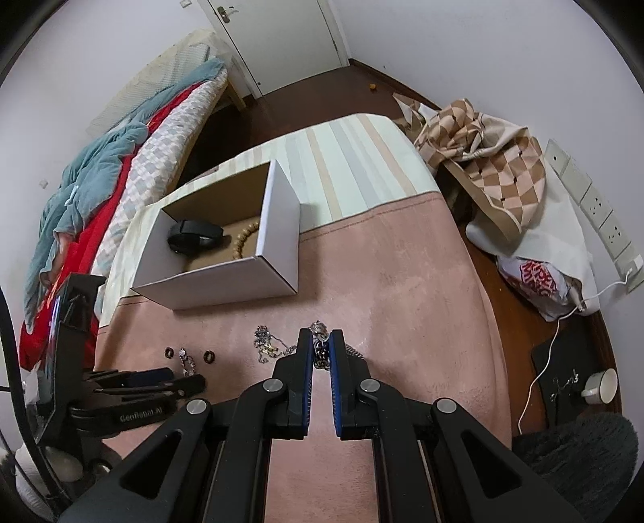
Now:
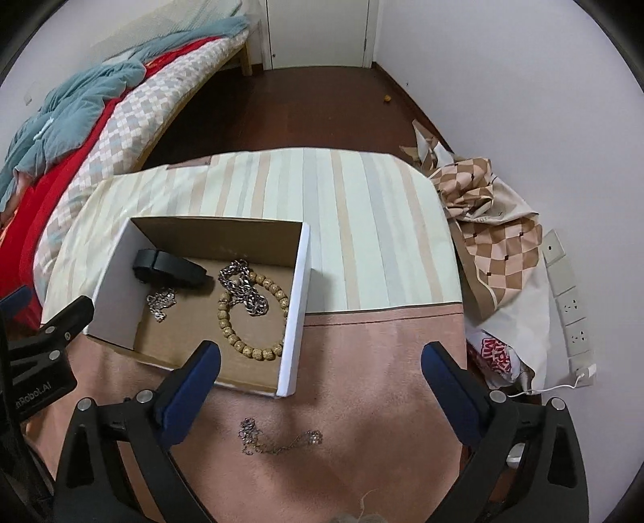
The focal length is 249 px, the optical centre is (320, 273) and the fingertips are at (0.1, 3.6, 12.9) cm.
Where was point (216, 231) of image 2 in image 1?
[220, 194]
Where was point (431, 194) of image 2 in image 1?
[390, 127]
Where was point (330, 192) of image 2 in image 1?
[308, 154]
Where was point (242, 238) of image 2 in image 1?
[238, 193]
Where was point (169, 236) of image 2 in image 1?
[190, 212]
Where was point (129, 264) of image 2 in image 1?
[164, 239]
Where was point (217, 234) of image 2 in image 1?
[221, 198]
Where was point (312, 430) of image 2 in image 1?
[315, 321]
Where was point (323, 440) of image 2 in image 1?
[328, 330]
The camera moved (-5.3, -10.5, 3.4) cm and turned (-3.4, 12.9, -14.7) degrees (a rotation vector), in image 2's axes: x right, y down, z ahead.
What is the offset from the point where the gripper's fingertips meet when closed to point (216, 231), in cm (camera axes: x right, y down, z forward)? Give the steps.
Same point in image 1: (220, 194)
Lens distortion: too large to triangulate
Depth ≈ 19.2 cm
Right of the camera ≈ -8.6 cm
Down from the camera ≈ -3.5 cm
From the fingertips = (right, down, depth) - fingertips = (-8.6, -3.5, 19.2) - (0.1, 3.6, 12.9) = (-8.7, -7.1, 6.3) cm
If I closed now, would that point be between the fingertips? no
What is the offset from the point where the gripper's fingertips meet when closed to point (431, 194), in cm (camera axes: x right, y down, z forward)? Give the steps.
Same point in image 1: (390, 127)
Lens distortion: too large to triangulate
Depth ≈ 26.8 cm
Right of the camera ≈ 13.4 cm
Down from the camera ≈ -9.6 cm
From the fingertips = (right, down, depth) - fingertips = (13.4, -9.6, 26.8) - (0.1, 3.6, 12.9) = (13.3, -13.2, 13.9) cm
If I closed now, would that point be between the fingertips? no
